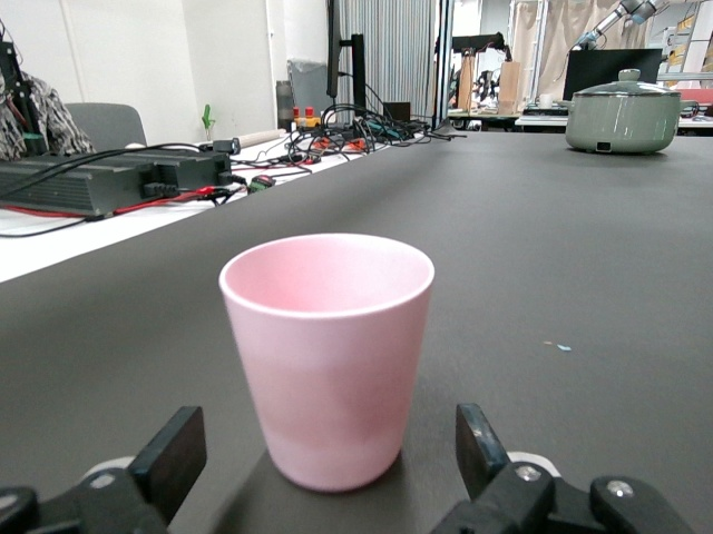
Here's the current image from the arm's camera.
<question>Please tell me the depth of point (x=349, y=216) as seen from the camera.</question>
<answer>Approximately 532 mm</answer>
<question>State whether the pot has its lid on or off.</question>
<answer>The pot has its lid on.</answer>
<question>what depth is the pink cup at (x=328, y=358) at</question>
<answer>Approximately 129 mm</answer>
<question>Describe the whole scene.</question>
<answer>A pink cup stands on a dark grey table between the black jaws of a gripper, with a lidded green pot farther back on the right. To the left, a white surface holds black electronic boxes and a tangle of cables. Monitors, a robot arm and other workshop equipment are visible in the background.</answer>
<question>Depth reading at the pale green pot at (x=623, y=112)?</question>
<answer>Approximately 994 mm</answer>
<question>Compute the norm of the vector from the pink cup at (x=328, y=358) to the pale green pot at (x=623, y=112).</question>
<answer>Approximately 1136 mm</answer>
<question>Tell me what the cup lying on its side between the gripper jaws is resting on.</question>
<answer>The cup is upright, on a dark grey table.</answer>
